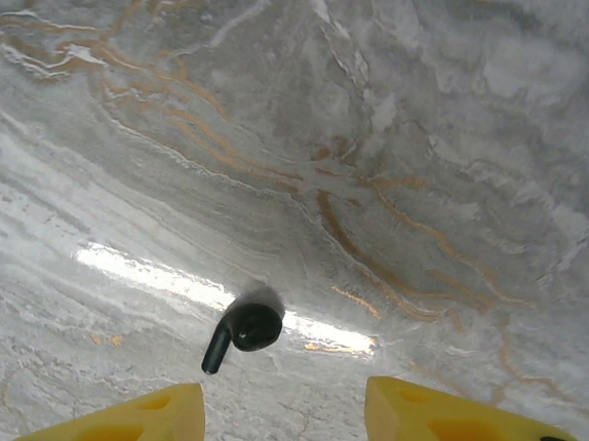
Operator: Tell me the sideways distance I'd have to cover to line up with the black earbud located at 251,325. (Unit: centimeters)
Robot: Something like 0.9 centimetres left.
Operator: The black earbud located at 251,325: how far in front of the fingers, along the direction the hand points? (Unit: centimeters)
Robot: 3.1 centimetres ahead.
